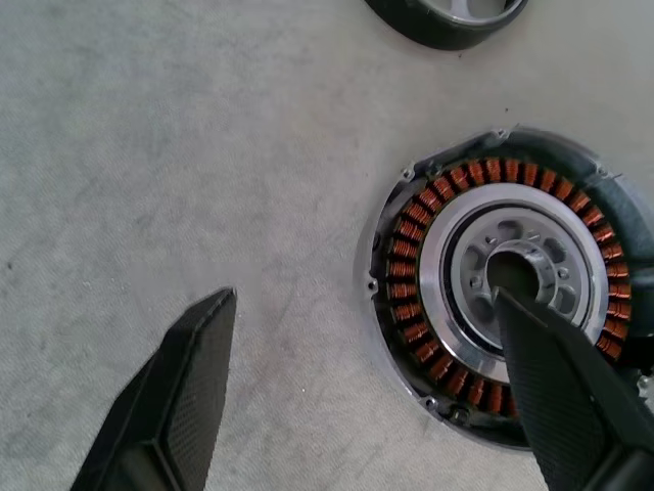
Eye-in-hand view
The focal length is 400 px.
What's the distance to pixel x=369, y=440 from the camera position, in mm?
126 mm

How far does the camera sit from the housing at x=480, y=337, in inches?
4.8 in

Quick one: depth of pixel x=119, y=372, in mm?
119 mm

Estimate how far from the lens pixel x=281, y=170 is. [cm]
14.0 cm

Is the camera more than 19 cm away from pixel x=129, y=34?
no

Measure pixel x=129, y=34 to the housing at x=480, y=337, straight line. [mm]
157 mm

